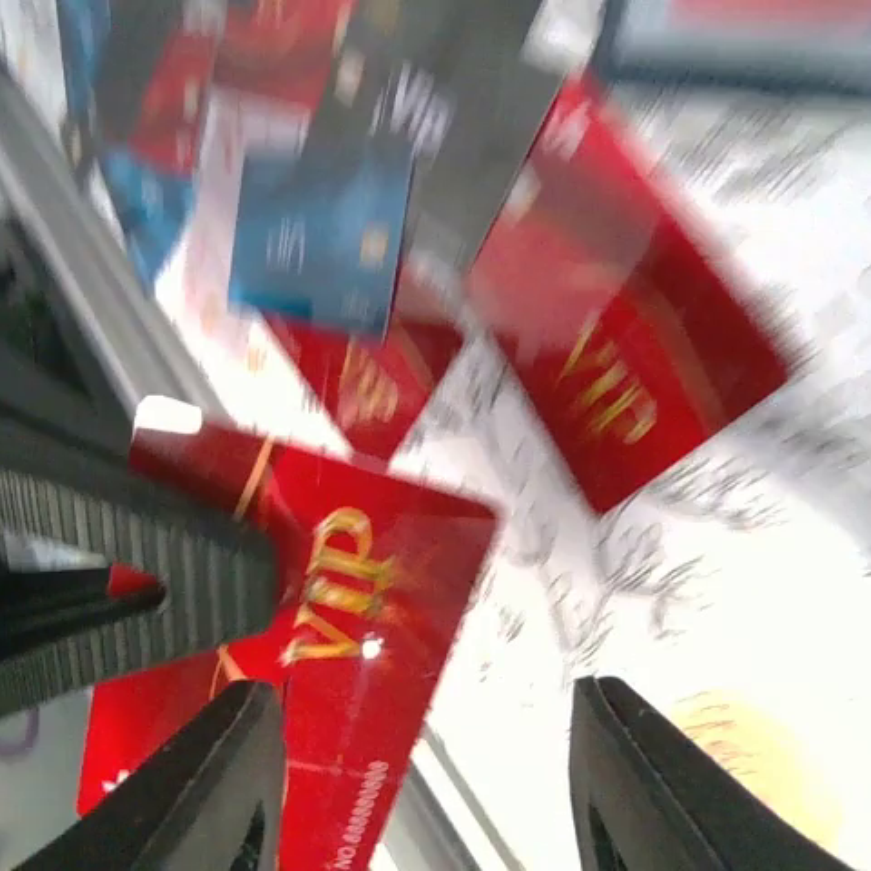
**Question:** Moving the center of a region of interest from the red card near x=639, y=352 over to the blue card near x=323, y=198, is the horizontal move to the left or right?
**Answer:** Left.

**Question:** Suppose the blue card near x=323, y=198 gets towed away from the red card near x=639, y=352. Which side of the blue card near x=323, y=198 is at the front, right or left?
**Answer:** Left.

